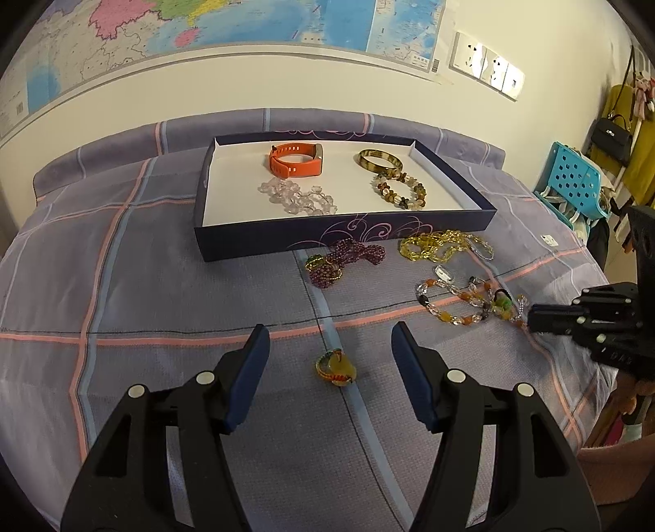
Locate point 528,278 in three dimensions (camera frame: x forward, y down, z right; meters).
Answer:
(0.211, 0.015, 0.217)

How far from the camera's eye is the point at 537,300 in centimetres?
19.0

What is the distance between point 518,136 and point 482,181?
0.367m

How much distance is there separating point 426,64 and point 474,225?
0.334 m

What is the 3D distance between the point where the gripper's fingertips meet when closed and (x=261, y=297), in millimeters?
53

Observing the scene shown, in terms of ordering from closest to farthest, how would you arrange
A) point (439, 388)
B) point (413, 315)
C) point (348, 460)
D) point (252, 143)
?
point (439, 388)
point (348, 460)
point (413, 315)
point (252, 143)

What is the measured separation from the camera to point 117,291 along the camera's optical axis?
0.443 ft

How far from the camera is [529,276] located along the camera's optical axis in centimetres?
21.3

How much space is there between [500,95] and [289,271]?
24.76 inches

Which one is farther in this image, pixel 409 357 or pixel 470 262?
pixel 470 262

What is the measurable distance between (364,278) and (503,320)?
12.6 centimetres

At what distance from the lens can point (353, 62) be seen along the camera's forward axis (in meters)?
0.308

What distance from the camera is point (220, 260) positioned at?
17.2cm

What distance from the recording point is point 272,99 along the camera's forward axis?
0.323m

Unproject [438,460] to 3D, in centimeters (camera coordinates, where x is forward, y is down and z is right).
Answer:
(4.2, 4.7, 2.6)

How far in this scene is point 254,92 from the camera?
1.004 ft

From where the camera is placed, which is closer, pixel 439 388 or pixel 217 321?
pixel 439 388

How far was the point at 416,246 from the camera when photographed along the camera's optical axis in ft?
0.705

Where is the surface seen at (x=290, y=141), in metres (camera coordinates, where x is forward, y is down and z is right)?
(0.296, -0.159, -0.051)

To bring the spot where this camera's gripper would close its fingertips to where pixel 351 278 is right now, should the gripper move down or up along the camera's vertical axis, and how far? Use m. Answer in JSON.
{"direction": "up", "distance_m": 0.024}

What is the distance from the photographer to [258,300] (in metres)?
0.155

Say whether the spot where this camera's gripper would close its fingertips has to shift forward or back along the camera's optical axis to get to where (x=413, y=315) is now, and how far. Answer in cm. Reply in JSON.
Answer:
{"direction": "forward", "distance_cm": 3.4}

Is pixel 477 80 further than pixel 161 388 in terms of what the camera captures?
Yes

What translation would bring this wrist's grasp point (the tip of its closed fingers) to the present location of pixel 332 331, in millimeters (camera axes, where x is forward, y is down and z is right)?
(18, 6, 2)

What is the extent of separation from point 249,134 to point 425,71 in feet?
1.124

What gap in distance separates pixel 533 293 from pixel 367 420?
0.704 ft

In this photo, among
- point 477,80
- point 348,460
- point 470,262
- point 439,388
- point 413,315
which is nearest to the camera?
point 439,388
